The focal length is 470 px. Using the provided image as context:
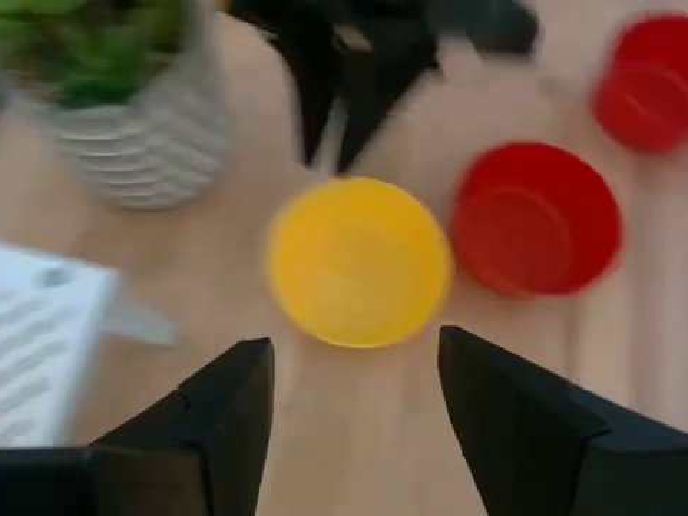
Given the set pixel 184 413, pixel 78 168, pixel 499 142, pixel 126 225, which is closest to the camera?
pixel 184 413

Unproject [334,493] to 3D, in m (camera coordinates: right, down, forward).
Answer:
(-0.006, 0.152, 0.297)

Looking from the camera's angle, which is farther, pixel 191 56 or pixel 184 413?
pixel 191 56

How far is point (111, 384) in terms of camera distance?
30.5 cm

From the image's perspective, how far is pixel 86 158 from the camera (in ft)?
0.898

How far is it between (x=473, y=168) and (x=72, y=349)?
0.938 feet

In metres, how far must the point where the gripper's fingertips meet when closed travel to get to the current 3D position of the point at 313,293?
0.197

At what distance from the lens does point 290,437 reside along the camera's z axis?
30.6 cm

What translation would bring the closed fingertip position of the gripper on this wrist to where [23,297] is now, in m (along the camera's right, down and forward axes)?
(-0.140, -0.003, 0.078)

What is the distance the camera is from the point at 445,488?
0.304 m

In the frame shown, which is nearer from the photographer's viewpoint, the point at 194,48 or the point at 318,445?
the point at 194,48

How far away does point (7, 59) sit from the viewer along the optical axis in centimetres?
23.7

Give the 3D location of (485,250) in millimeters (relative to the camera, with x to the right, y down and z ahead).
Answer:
(107, -6, 365)

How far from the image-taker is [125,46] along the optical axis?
0.239m

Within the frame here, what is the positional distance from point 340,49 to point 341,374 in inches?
8.17

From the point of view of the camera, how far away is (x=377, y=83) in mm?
236

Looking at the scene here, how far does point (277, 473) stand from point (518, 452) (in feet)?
0.849

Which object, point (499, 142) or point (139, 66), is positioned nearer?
point (139, 66)

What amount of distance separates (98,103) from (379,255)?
7.49 inches

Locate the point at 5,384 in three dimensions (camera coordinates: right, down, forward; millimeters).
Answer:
(-137, 51, 175)

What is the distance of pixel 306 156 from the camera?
0.897 ft

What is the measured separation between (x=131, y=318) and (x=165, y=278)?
0.037 m

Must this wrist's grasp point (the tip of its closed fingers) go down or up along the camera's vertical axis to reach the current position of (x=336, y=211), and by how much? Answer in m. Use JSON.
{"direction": "up", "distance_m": 0.051}

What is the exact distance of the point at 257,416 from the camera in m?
0.084

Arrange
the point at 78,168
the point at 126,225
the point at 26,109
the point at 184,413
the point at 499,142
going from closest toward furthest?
the point at 184,413
the point at 26,109
the point at 78,168
the point at 126,225
the point at 499,142

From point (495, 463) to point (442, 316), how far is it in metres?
0.267

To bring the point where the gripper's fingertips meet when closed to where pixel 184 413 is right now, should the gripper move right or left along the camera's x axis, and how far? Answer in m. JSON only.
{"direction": "left", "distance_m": 0.025}
